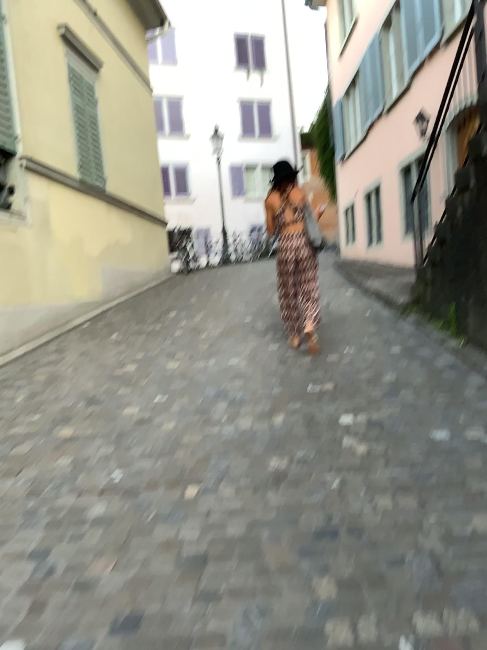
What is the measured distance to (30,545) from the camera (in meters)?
2.17

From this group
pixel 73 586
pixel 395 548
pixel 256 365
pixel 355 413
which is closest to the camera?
pixel 73 586

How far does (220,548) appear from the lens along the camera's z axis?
209cm

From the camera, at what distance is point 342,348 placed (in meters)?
4.56

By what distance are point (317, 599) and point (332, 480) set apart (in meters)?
0.80

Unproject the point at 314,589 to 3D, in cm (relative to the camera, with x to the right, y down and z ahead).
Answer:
(25, 93, 185)

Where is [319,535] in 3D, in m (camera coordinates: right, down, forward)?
(0.31, 0.86, 2.15)

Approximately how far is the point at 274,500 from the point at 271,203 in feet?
9.68

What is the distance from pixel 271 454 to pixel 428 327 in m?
2.54

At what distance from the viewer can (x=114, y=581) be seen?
1.93m

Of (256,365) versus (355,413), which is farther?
(256,365)

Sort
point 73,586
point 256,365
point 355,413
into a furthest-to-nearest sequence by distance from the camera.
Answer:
point 256,365
point 355,413
point 73,586

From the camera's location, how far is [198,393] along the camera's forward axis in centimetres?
391

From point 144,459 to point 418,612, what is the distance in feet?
5.18

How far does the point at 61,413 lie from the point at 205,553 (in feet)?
6.24

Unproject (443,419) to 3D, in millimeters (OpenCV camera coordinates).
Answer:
(1156, 580, 3117)

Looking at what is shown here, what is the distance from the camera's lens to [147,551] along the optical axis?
210 cm

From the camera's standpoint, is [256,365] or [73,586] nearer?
[73,586]

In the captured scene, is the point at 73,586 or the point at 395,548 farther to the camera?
the point at 395,548

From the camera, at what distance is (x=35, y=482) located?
2.68 m

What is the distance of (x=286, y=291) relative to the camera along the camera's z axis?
4824mm

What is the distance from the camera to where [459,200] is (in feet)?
14.6

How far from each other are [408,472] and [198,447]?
43.9 inches
